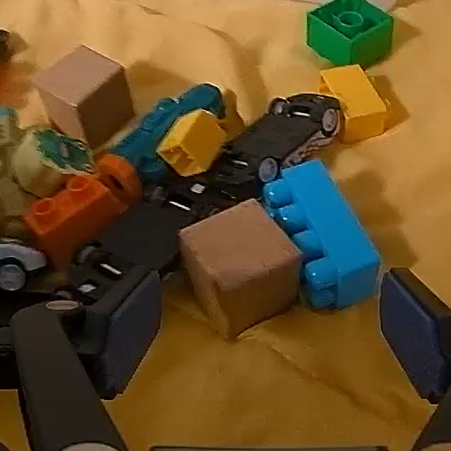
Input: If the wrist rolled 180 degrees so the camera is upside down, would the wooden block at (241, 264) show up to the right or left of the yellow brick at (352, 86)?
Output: right
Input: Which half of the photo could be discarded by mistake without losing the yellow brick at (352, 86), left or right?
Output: left
